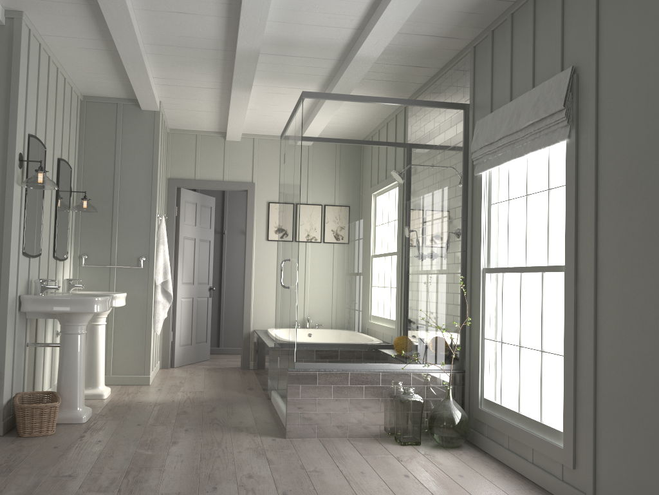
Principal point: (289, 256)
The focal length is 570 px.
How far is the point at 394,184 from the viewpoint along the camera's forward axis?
4.00 m

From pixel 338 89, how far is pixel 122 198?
233 centimetres

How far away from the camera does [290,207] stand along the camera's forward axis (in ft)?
14.3

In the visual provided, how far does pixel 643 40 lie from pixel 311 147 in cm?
204

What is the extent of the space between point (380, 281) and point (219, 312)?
14.3ft

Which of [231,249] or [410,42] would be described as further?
[231,249]

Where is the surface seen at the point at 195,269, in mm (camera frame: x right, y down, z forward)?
(-1155, 164, 7006)

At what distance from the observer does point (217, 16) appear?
376 cm

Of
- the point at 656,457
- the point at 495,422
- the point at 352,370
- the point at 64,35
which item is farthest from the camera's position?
the point at 64,35

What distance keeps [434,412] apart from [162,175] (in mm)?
3846

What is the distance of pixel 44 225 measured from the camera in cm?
447

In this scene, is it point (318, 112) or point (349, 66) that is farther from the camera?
point (349, 66)

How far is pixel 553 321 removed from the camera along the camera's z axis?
3.00 meters

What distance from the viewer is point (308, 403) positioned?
382cm

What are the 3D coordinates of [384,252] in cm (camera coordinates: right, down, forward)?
(66, -2, 397)

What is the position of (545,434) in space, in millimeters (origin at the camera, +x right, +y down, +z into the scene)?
(1359, 947, 3025)

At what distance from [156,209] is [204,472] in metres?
3.10

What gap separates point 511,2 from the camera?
3.47 metres

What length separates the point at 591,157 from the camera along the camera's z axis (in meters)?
2.71

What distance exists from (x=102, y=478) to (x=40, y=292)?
1687 millimetres

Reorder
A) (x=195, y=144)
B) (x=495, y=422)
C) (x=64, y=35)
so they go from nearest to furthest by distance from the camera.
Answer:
(x=495, y=422), (x=64, y=35), (x=195, y=144)

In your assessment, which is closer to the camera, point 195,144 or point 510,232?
point 510,232

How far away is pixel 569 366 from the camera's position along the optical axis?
9.24 ft
